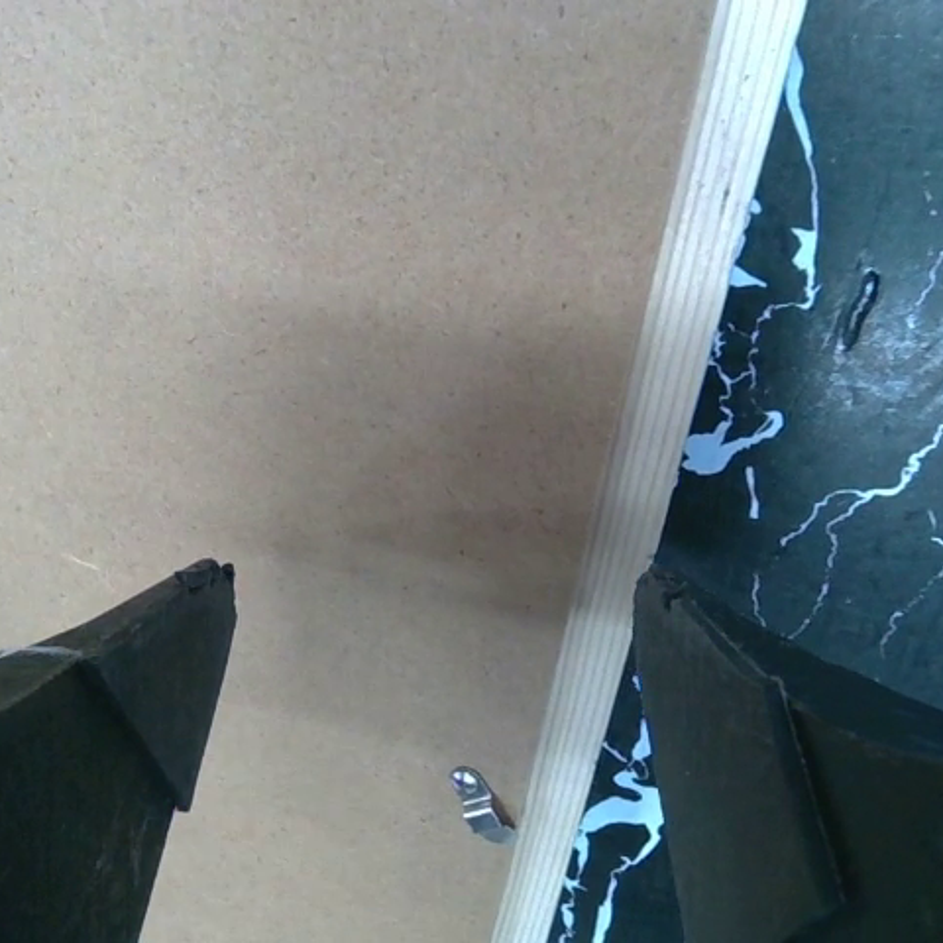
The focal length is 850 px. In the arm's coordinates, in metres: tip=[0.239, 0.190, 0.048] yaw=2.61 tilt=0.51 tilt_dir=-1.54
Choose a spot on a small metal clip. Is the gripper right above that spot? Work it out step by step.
Small metal clip: pixel (484, 810)
Where the gripper would land: (451, 538)
Error right in the image ≈ 0.008 m
Error up in the image ≈ -0.068 m
Image right, in the arm's axes = (cos(yaw), sin(yaw)) = (cos(2.61), sin(2.61)) = (-0.862, 0.507)
Image up, in the arm's axes = (-sin(yaw), cos(yaw)) = (-0.507, -0.862)
Move = error right × image right + error up × image up = 0.008 × (-0.862, 0.507) + (-0.068) × (-0.507, -0.862) = (0.028, 0.063) m
Goal = tip + move = (0.239, 0.190) + (0.028, 0.063) = (0.267, 0.253) m
Length of the move = √(0.028² + 0.063²) = 0.069 m
Lined up (within 0.02 m)? 0.069 ≥ 0.02, so no
